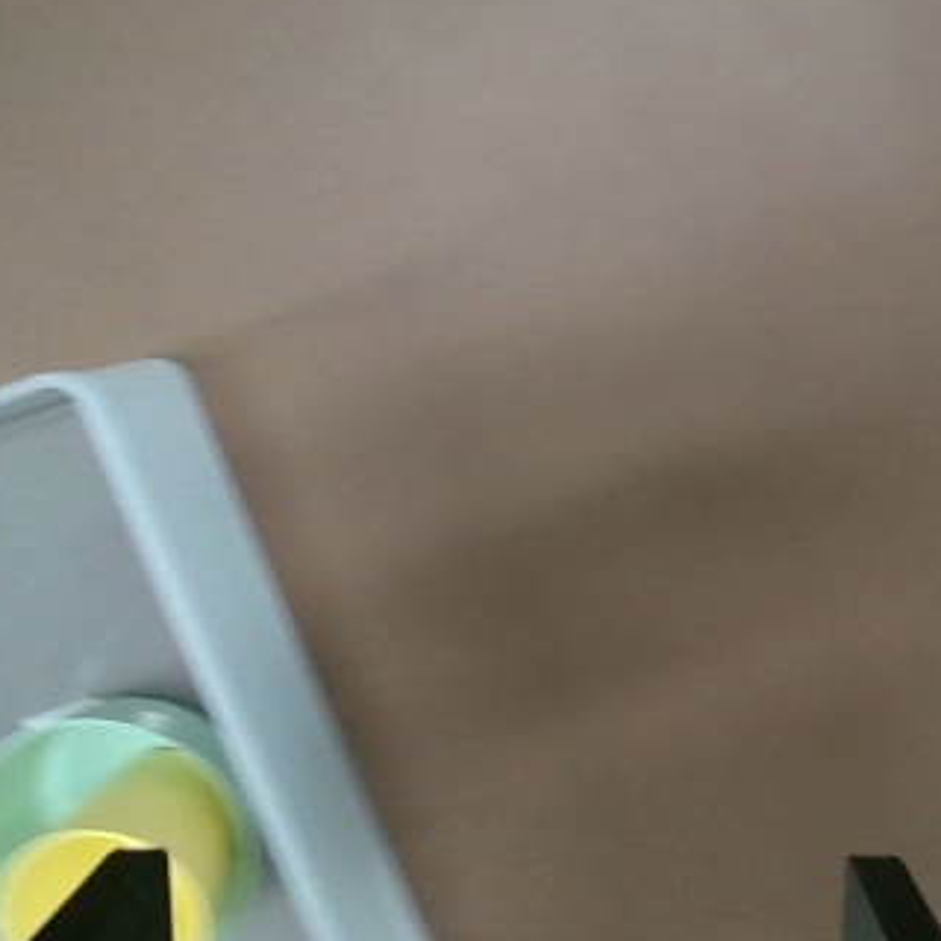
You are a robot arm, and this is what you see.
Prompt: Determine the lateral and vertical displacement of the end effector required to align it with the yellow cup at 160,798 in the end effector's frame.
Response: left 16.0 centimetres, then down 10.5 centimetres

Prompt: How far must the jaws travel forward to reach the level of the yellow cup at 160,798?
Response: ~28.1 centimetres

